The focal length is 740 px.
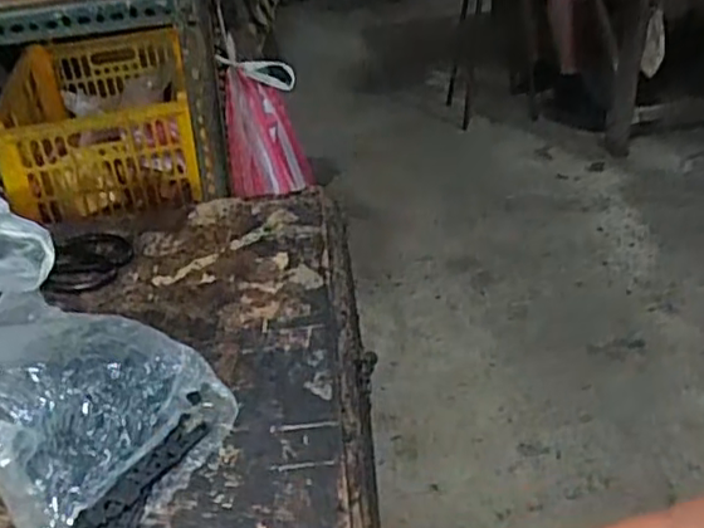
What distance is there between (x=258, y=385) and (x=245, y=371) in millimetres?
24

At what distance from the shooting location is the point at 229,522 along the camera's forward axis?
21.10 inches

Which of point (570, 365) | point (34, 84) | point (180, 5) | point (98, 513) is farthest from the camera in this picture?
point (570, 365)

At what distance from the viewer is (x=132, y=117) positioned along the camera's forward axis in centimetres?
102.4

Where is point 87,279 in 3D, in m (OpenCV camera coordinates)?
(-0.300, 0.018, 0.825)

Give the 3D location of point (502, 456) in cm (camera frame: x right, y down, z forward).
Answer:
(30.7, 39.7, 154.2)

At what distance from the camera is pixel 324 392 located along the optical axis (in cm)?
63.9

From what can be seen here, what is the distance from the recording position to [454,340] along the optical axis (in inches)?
72.67

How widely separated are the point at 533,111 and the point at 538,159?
1.200ft

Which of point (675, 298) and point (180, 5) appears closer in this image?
point (180, 5)

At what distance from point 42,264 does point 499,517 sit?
1047 mm

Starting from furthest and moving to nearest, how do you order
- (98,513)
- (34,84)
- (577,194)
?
1. (577,194)
2. (34,84)
3. (98,513)

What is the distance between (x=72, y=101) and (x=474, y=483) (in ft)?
3.396

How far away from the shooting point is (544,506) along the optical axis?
4.724 feet

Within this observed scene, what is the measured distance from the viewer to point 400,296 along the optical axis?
2.001 meters

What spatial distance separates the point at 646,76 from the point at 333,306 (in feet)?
6.154

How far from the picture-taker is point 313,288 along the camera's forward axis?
760mm

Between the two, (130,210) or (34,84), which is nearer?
(130,210)

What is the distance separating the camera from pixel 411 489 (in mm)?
1479

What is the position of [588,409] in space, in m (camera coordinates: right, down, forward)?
(0.502, 0.310, 1.614)

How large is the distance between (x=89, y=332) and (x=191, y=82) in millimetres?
378

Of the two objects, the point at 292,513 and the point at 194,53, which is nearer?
the point at 292,513

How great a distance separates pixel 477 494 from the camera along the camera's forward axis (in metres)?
1.472
